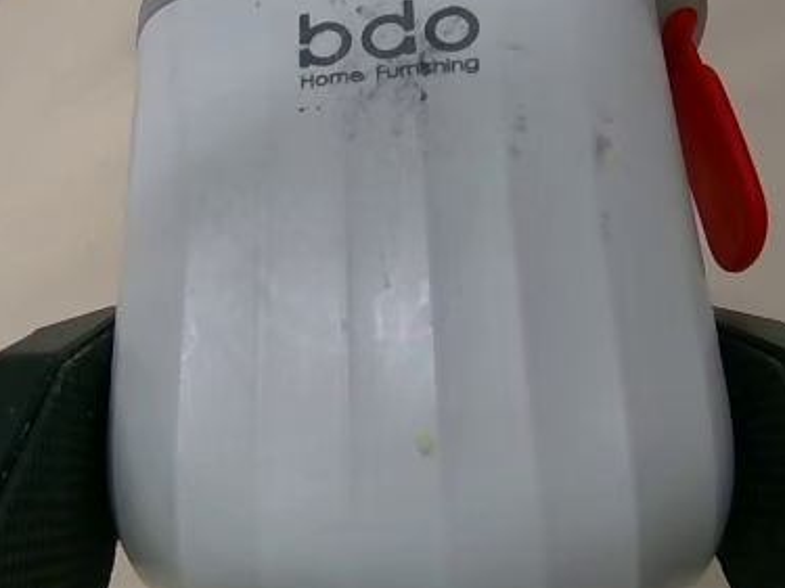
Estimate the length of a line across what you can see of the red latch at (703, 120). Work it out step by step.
Actual size ≈ 3.0 cm
Endpoints: (670, 20), (751, 264)
Size in pixels = √((751 − 670)² + (264 − 20)²) = 257 px
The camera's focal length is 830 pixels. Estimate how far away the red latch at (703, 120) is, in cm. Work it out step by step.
Depth = focal length × actual size / size in pixels = 830 × 3.0 / 257 = 9.7 cm
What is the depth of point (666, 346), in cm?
7.2
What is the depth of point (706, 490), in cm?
7.0
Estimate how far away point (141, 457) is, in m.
0.075
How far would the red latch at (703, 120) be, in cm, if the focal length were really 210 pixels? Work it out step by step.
Depth = focal length × actual size / size in pixels = 210 × 3.0 / 257 = 2.5 cm
